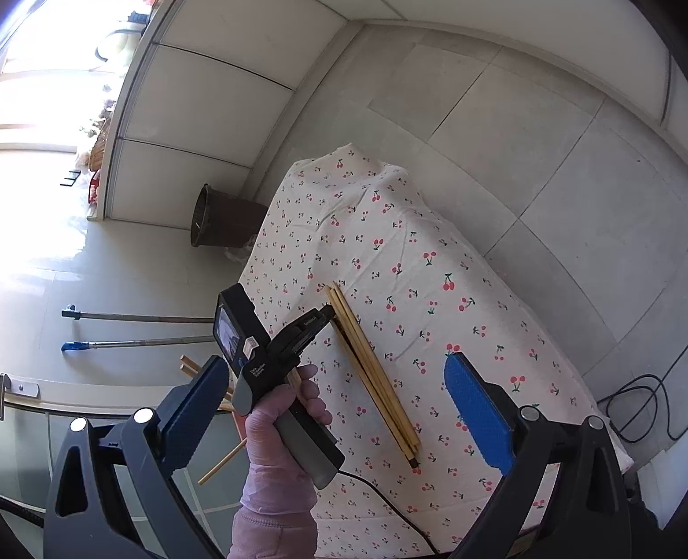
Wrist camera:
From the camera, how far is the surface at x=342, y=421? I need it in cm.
33.9 cm
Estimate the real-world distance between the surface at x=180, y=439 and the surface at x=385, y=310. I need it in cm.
26.3 cm
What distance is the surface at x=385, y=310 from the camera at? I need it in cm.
30.8 cm
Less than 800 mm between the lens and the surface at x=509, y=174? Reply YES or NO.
YES
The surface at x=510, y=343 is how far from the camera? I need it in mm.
199 mm
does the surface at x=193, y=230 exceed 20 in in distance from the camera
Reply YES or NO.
YES
